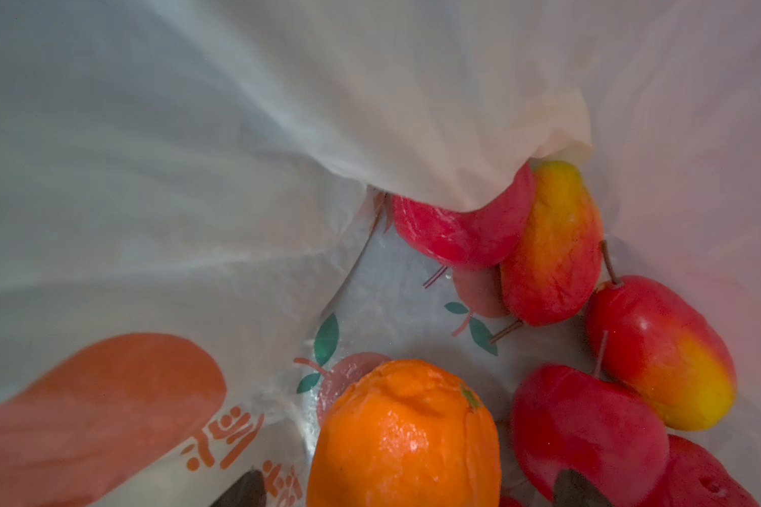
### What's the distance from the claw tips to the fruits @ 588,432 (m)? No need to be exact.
~0.08m

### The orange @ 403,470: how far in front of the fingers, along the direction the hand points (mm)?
~7mm

